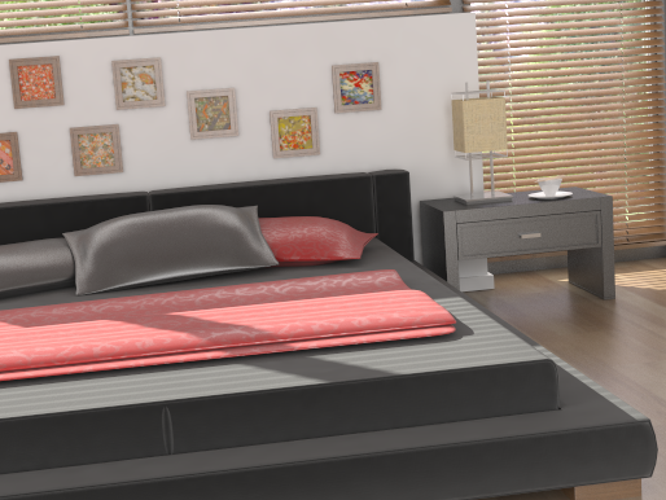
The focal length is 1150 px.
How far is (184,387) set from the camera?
269 cm

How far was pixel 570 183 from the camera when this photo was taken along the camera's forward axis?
539cm

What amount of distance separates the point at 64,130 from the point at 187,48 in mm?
607

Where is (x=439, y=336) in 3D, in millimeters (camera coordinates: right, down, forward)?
(279, 226, 3018)

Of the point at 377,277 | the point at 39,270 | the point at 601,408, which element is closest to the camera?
the point at 601,408

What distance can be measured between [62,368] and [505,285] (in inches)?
106

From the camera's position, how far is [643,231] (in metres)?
5.47

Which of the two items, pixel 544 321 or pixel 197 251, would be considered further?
pixel 544 321

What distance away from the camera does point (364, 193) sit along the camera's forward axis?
474 centimetres

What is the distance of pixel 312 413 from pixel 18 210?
2.30 metres

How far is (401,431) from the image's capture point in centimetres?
265

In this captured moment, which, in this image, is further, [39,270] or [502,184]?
[502,184]

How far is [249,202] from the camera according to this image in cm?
467

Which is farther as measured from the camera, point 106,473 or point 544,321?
point 544,321

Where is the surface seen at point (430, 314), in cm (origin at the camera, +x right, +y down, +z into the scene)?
(26, 17, 308)

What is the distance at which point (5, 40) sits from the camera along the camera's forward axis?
15.9 feet

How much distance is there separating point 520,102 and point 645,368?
196 centimetres

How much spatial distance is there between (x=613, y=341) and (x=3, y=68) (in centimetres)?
261

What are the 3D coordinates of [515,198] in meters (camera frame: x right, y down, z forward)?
(0.75, -0.21, 4.78)

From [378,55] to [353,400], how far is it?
250 centimetres

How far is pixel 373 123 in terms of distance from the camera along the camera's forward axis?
4.90m

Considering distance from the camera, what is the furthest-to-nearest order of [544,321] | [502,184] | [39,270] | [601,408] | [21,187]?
[502,184]
[21,187]
[544,321]
[39,270]
[601,408]

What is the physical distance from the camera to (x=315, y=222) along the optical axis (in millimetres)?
4307
